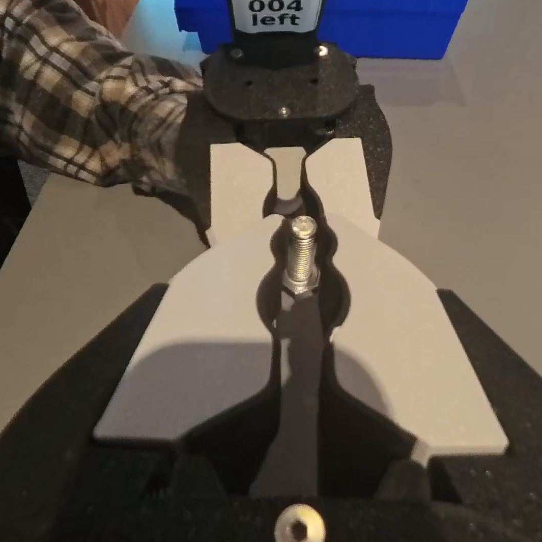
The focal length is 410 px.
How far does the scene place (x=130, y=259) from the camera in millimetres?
298

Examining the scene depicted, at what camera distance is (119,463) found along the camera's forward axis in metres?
0.064

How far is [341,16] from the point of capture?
1.284ft

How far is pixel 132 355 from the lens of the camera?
0.080 m

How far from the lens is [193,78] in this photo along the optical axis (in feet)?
1.026

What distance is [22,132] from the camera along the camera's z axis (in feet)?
1.134

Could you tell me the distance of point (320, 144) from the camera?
181 millimetres

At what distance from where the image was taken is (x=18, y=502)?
60 mm

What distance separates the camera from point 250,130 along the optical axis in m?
0.182
